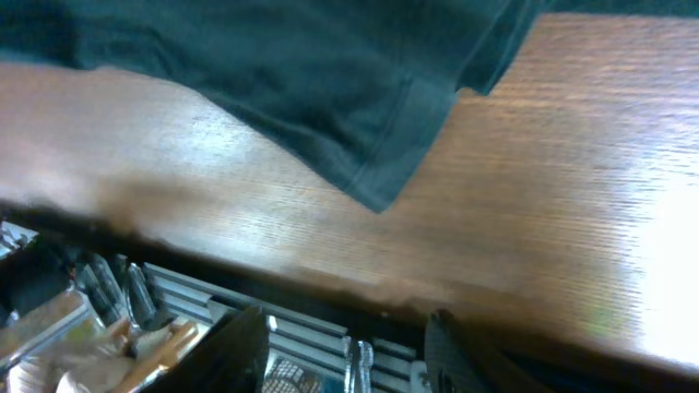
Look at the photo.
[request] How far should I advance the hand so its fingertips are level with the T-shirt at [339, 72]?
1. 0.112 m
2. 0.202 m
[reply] 1
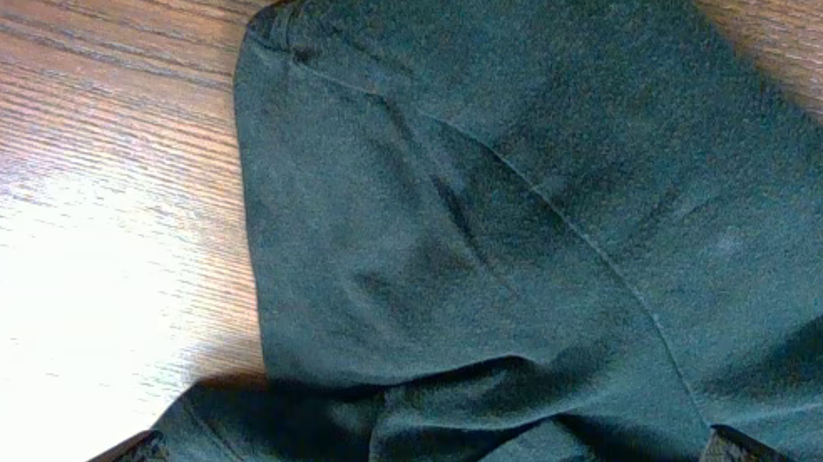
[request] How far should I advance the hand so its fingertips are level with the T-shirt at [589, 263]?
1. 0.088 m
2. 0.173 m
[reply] 1
